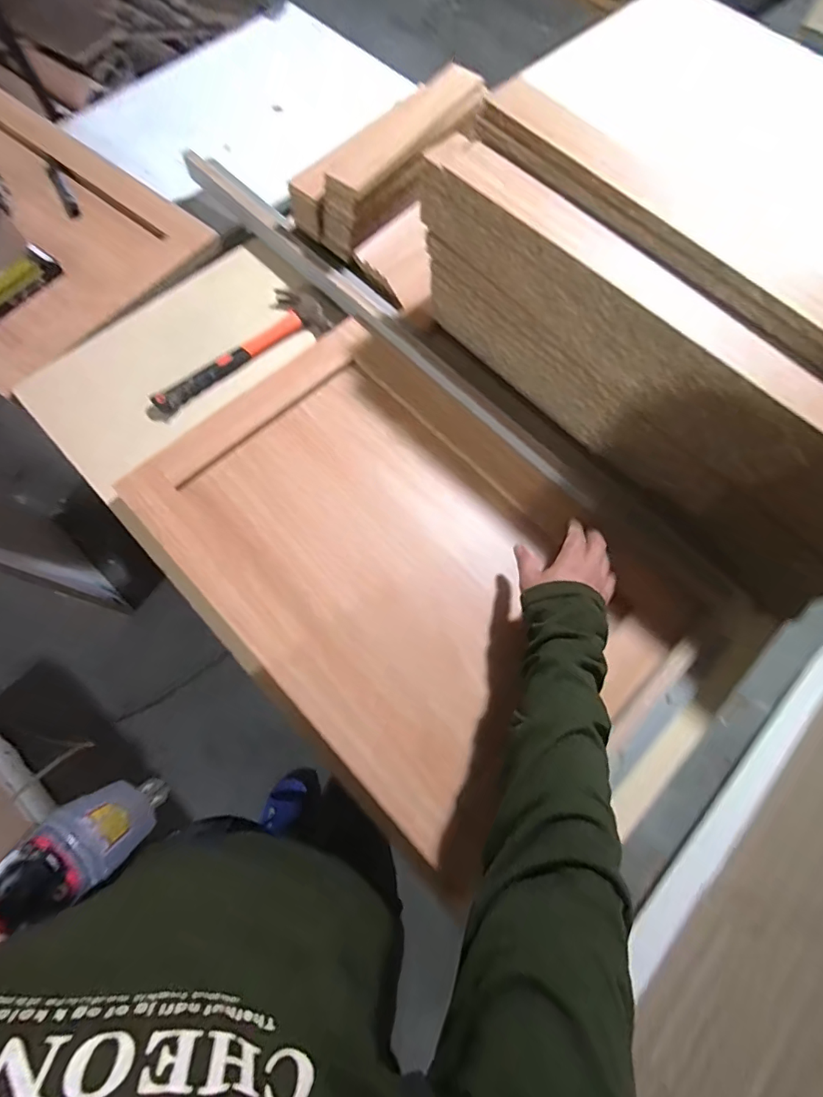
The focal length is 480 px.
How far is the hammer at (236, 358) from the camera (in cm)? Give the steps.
Opposite edges: (150, 399), (322, 304)
True size across the view ≈ 27.4 cm
Size in the image = √((322 - 150)² + (399 - 304)²) = 196 px
Depth = focal length × true size / size in the image = 480 × 27.4 / 196 = 67.1 cm
